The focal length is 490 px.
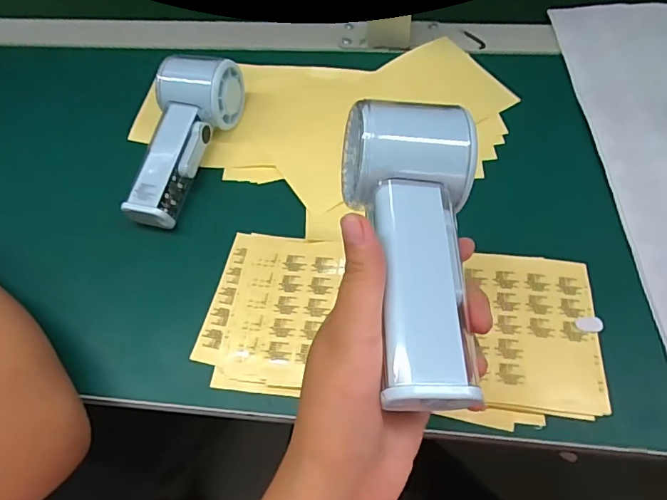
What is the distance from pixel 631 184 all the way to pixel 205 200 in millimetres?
340

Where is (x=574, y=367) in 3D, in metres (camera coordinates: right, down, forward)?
(0.157, 0.077, 0.317)

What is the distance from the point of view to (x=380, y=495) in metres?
0.204

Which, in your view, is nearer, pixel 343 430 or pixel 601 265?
pixel 343 430

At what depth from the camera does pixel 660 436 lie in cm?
30.0

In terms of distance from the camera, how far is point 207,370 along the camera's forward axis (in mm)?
337

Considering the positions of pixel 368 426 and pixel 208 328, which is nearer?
pixel 368 426

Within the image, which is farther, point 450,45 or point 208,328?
point 450,45

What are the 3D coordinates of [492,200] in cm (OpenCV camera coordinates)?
(12.8, -4.0, 39.3)

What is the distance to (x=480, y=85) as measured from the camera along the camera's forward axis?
448mm

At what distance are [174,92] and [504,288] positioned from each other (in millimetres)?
305

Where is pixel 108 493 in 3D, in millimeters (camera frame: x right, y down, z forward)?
(-239, 259, 520)

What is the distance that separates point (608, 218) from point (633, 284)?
5.6 cm

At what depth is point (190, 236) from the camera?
392 millimetres

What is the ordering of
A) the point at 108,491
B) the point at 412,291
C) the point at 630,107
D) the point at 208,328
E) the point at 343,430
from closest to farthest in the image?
the point at 343,430
the point at 412,291
the point at 208,328
the point at 630,107
the point at 108,491

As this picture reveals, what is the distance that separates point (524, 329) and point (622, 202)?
0.458 feet

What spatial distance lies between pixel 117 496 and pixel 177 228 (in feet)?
1.085

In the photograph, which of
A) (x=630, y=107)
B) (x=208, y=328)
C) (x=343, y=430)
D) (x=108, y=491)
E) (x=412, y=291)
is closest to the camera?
(x=343, y=430)

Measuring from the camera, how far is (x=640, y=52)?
451mm

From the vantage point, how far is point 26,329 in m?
0.315

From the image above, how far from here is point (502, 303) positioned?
33.8 centimetres

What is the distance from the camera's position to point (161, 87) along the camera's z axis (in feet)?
1.337

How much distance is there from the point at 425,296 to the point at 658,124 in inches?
13.03
